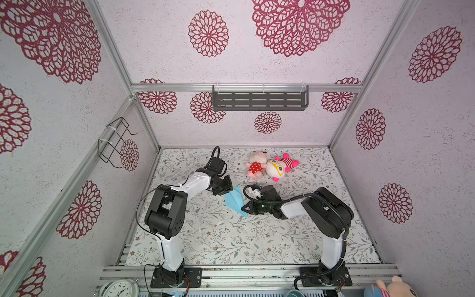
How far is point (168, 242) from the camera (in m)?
0.544
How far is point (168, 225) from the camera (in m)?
0.500
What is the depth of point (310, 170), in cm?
112.5
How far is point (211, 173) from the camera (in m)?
0.705
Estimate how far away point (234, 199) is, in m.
0.975
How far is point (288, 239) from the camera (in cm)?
85.9
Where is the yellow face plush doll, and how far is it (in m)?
(276, 167), 1.026 m
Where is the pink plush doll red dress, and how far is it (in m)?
(258, 160), 1.082 m
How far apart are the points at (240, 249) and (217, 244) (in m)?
0.106
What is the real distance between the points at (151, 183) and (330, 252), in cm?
95.6
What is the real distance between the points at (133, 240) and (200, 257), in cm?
33.2
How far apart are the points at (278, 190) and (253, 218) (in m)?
0.219
